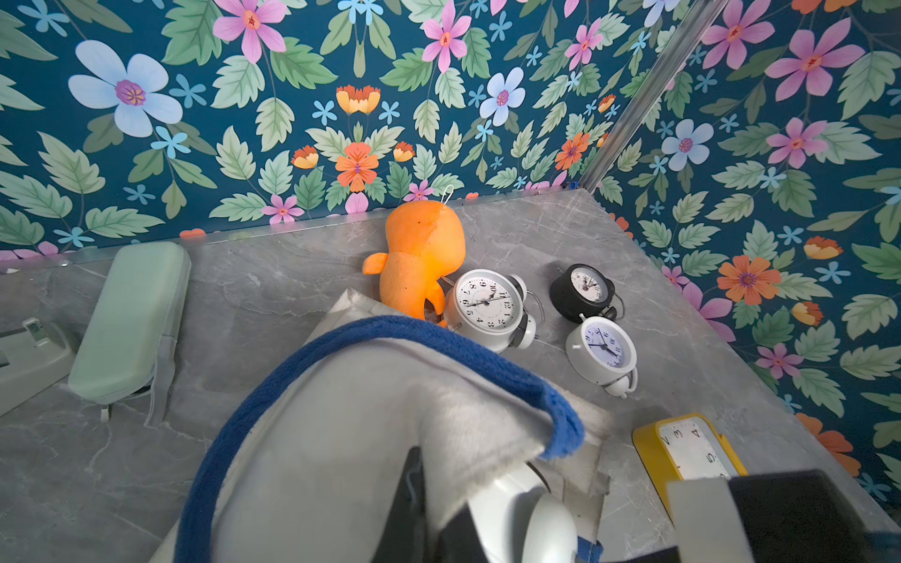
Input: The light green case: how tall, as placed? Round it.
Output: 5 cm
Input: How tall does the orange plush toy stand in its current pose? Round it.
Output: 10 cm
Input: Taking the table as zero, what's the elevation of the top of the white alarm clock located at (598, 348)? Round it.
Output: 6 cm
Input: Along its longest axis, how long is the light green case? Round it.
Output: 17 cm
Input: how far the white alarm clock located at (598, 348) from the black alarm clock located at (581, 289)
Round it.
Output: 9 cm
